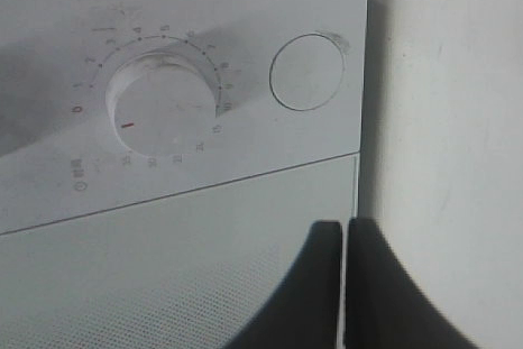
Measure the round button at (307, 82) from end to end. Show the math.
Actual size ≈ 3.5 cm
Opposite edges: (307, 35), (307, 110)
Size in the image = 110 - 35 = 75 px
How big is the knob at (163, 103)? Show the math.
Actual size ≈ 3.6 cm
Opposite edges: (112, 124), (209, 86)
Size in the image = sqrt((209 - 112)^2 + (124 - 86)^2) = 104 px
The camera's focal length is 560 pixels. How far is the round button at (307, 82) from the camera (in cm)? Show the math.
Depth = focal length * actual size / size in the image = 560 * 3.5 / 75 = 26.1 cm
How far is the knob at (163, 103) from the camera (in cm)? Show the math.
Depth = focal length * actual size / size in the image = 560 * 3.6 / 104 = 19.4 cm
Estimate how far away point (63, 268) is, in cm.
23.1
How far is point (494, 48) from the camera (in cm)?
20.5
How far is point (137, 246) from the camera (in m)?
0.24
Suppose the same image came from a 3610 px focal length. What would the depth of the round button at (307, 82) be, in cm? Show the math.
Depth = focal length * actual size / size in the image = 3610 * 3.5 / 75 = 168.5 cm
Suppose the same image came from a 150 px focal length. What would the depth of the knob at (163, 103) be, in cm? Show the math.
Depth = focal length * actual size / size in the image = 150 * 3.6 / 104 = 5.2 cm
